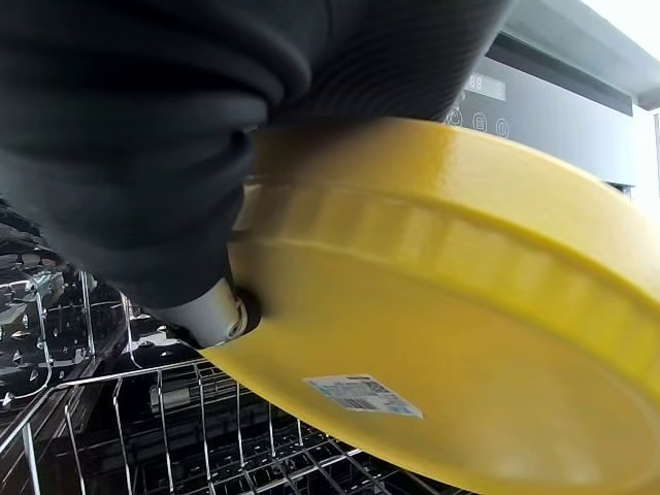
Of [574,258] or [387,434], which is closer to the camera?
[574,258]

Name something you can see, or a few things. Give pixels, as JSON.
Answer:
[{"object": "round yellow plastic bowl", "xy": [465, 308]}]

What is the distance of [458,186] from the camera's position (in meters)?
0.068

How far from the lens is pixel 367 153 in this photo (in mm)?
73

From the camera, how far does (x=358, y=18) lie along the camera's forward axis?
0.056 m

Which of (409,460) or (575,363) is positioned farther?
(409,460)

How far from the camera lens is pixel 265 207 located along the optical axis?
0.080 m

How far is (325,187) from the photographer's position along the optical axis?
0.240 feet

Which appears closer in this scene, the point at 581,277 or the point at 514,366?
the point at 581,277

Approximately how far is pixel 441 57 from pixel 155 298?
84 millimetres

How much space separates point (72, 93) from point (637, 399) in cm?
12.4

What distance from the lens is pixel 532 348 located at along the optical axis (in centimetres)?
7.9

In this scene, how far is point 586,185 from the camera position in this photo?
2.97 inches

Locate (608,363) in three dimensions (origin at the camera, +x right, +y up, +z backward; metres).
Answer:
(0.061, -0.020, -0.067)

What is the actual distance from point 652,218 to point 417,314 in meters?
0.060

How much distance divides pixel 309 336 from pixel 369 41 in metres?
0.099

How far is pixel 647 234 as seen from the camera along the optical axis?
71mm

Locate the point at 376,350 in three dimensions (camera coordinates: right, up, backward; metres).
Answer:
(0.023, -0.031, -0.119)
